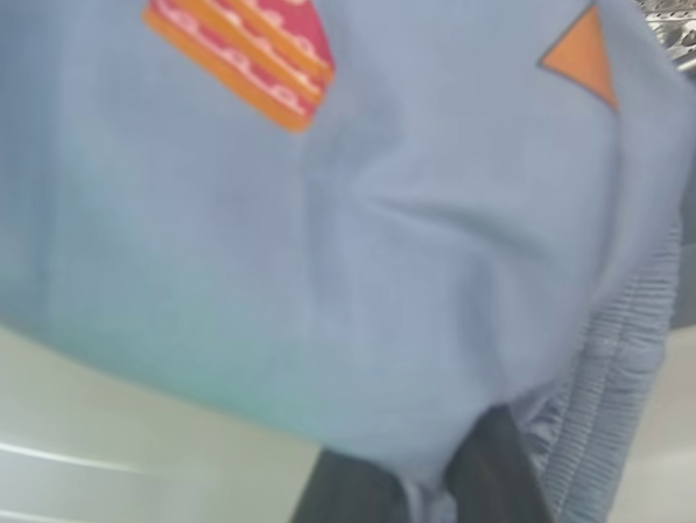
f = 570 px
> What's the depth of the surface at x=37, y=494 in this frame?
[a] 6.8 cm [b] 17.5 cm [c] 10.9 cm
b
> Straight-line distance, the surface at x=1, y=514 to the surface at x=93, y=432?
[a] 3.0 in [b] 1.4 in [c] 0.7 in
b
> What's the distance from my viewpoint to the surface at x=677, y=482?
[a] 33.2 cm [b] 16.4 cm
b
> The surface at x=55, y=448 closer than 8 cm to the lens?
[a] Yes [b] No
b
